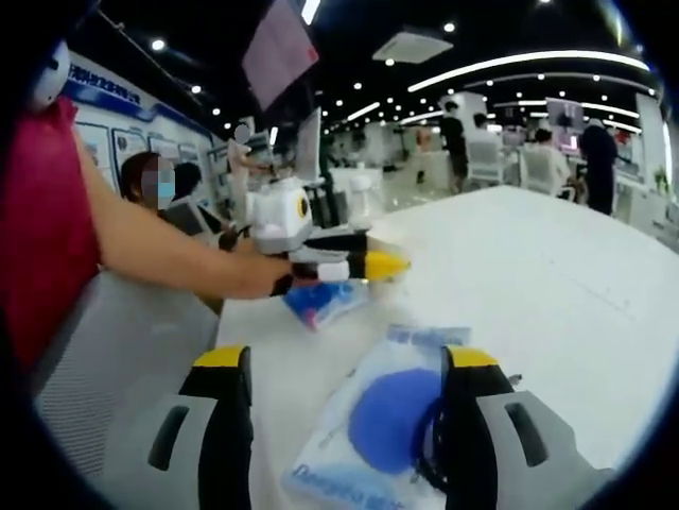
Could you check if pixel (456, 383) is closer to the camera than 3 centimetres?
No.
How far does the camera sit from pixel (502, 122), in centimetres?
230.0
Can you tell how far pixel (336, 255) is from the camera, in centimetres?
24.5
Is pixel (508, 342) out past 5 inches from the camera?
Yes.
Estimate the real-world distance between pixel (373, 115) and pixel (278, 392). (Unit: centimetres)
547.2
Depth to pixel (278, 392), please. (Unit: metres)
0.206
